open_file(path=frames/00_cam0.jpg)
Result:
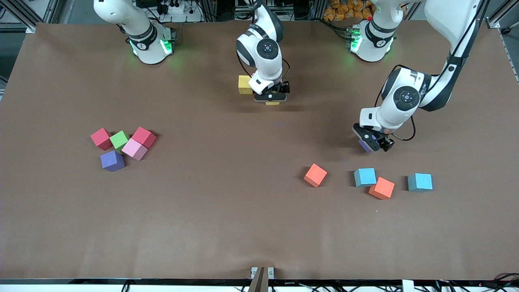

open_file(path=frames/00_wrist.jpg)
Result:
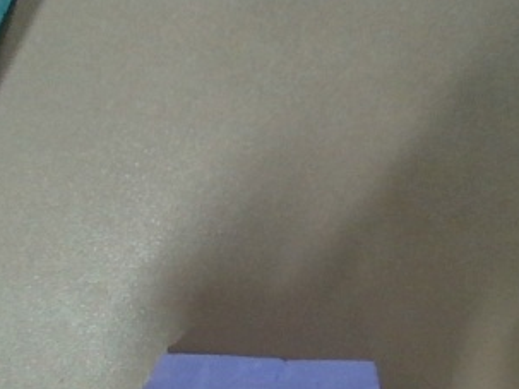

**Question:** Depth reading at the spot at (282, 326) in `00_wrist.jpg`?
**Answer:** 7.4 in

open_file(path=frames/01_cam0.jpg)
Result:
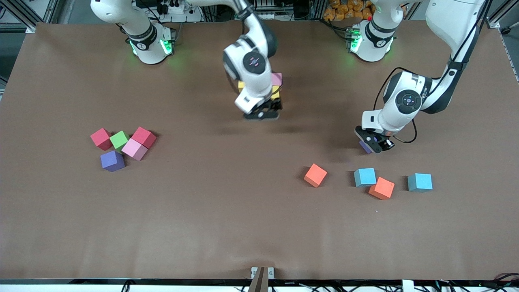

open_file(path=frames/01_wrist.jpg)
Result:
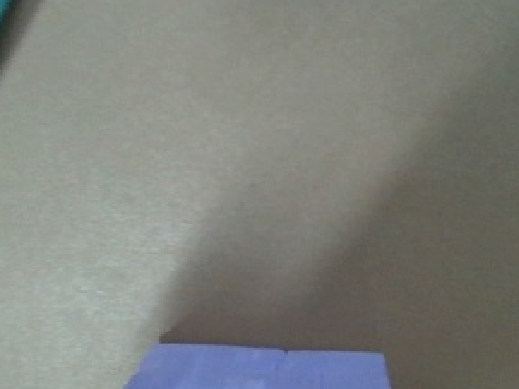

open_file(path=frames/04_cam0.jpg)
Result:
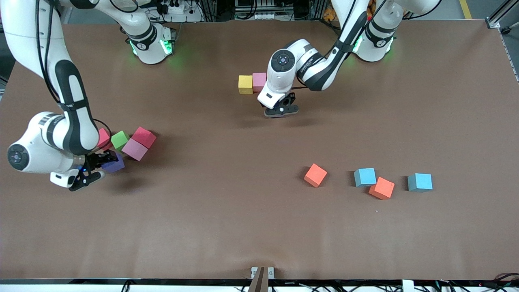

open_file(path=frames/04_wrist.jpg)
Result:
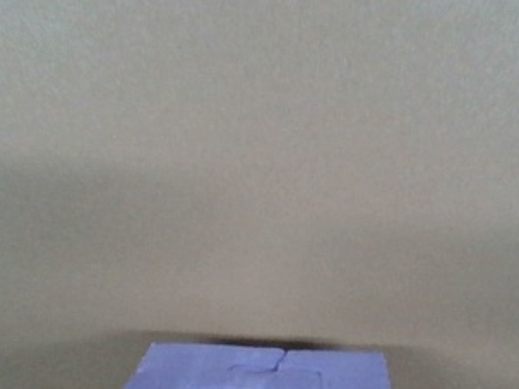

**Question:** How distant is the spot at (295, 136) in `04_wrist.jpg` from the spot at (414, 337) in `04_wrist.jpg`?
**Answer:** 2.7 in

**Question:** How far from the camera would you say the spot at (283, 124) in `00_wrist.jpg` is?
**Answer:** 7.2 in

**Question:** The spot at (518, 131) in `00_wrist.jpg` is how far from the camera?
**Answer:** 7.0 in

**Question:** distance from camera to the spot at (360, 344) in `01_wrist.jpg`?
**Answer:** 6.9 in

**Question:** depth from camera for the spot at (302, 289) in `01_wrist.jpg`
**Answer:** 6.9 in

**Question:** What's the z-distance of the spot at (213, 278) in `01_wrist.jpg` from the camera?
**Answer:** 7.0 in

